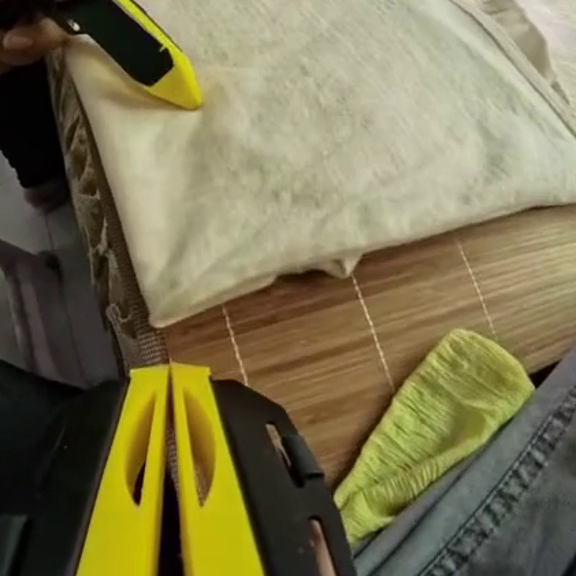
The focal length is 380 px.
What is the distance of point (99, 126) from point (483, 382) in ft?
0.825

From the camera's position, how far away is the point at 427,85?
0.239m

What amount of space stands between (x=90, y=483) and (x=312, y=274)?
5.94 inches

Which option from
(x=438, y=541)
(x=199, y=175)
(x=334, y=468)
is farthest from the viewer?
(x=199, y=175)

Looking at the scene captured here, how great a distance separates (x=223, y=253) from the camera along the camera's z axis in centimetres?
17.7

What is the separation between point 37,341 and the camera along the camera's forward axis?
574 millimetres

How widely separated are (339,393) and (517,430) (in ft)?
0.295

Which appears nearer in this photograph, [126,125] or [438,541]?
[438,541]

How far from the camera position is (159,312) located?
0.548 ft

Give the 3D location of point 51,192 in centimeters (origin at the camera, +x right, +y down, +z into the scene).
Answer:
(-52.2, -25.0, 76.5)

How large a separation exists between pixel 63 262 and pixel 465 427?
81.0cm

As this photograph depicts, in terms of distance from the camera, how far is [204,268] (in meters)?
0.173

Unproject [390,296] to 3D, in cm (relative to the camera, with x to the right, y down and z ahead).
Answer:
(5.3, 0.3, 19.9)

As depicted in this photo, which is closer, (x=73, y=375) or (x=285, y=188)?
(x=285, y=188)

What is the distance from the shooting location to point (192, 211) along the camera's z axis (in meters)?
0.187

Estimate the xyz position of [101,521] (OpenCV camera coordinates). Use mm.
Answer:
(-34, 43, 56)

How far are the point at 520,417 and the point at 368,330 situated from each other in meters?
0.088

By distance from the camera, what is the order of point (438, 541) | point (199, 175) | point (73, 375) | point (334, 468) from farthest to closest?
point (73, 375) → point (199, 175) → point (334, 468) → point (438, 541)

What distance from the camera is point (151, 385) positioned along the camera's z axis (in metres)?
0.099

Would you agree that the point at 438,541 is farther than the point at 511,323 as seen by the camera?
No

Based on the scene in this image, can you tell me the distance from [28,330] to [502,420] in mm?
685

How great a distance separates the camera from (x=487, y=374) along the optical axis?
17.9 cm

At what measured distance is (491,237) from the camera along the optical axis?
22.3 cm
